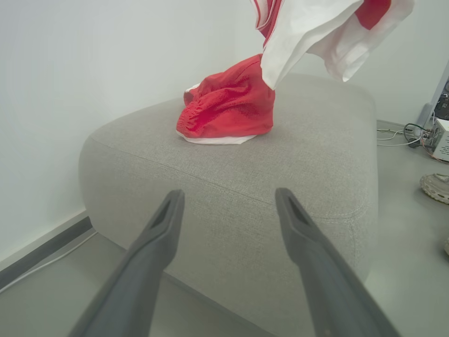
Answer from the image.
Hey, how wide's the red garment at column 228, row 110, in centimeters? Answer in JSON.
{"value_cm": 10.9}
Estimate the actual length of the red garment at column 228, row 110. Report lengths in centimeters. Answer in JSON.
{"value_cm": 15.8}
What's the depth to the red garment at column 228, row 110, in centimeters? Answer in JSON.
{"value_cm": 36.7}
